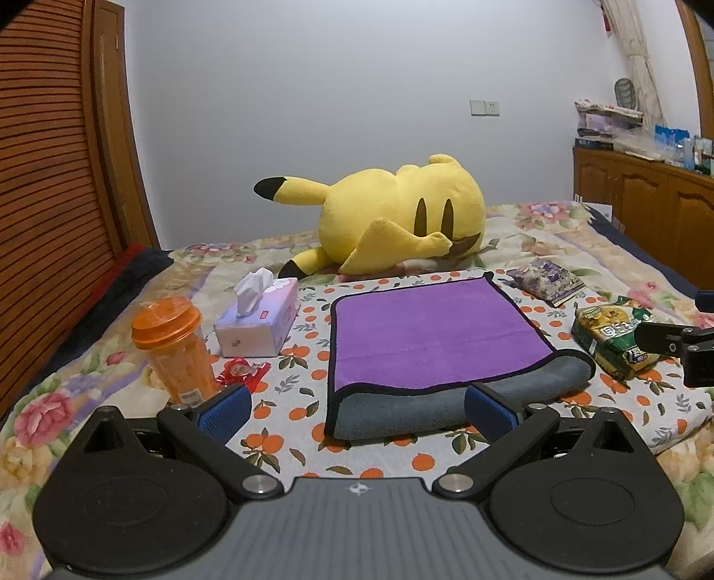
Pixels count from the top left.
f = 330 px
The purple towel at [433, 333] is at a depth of forty-six centimetres.
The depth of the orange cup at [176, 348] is thirty centimetres.
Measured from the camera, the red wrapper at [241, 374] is forty centimetres away.
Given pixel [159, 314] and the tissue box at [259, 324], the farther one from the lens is the tissue box at [259, 324].
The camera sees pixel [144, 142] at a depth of one hundred forty-seven centimetres.
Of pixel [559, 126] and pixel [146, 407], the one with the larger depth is pixel [559, 126].
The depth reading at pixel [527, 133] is one hundred fifty-three centimetres.
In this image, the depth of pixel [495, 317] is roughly forty-seven centimetres.
